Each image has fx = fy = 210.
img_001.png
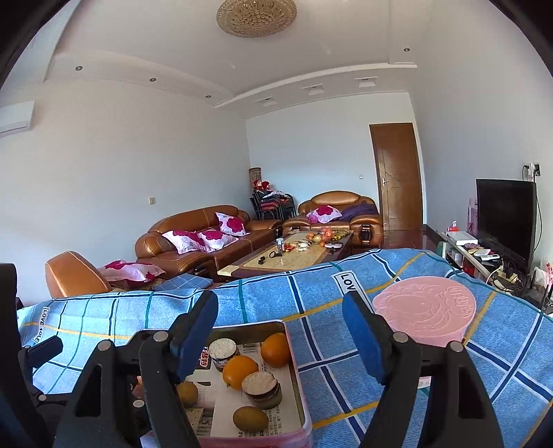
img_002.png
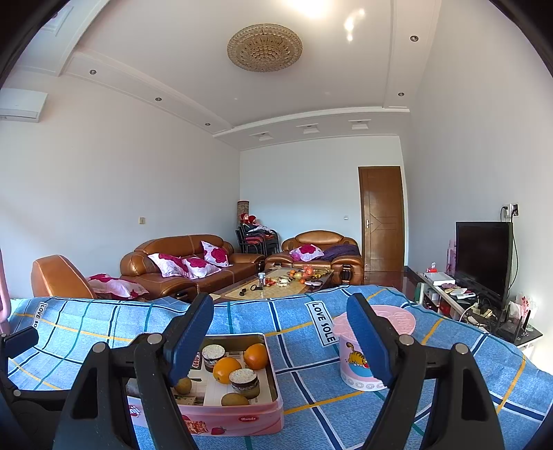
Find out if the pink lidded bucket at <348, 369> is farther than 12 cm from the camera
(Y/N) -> Y.
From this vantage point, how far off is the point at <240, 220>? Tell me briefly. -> 424 cm, roughly.
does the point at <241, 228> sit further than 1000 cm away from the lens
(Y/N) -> N.
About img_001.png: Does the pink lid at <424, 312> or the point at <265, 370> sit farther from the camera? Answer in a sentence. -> The point at <265, 370> is deeper.
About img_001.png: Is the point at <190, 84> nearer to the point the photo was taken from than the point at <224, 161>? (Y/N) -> Y.
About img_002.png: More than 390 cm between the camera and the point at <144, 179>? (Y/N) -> N.
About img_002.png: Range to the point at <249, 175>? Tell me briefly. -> About 469 cm.
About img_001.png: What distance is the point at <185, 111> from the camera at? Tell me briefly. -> 282 cm from the camera.
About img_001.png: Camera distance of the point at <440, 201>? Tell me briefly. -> Roughly 267 cm from the viewpoint.
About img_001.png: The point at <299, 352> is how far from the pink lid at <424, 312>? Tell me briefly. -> Just about 15 cm.
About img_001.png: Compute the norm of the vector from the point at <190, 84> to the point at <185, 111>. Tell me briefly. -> roughly 51 cm
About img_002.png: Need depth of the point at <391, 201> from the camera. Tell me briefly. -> 384 cm or so.
